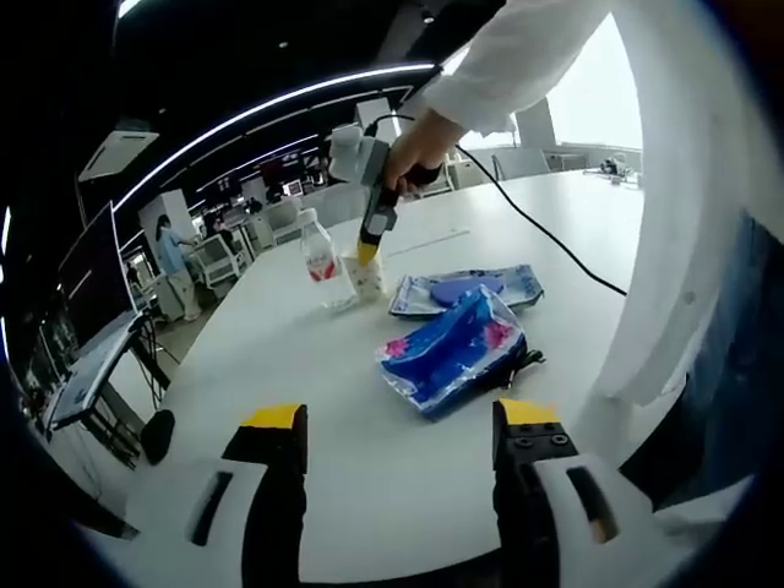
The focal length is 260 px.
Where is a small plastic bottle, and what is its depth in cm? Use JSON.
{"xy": [325, 266], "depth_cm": 39.2}
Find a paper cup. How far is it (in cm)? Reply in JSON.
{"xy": [369, 282], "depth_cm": 41.8}
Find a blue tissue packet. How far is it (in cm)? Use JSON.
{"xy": [434, 366], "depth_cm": 24.1}
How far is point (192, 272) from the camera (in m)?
2.78
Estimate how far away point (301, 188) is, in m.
3.25
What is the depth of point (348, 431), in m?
0.22
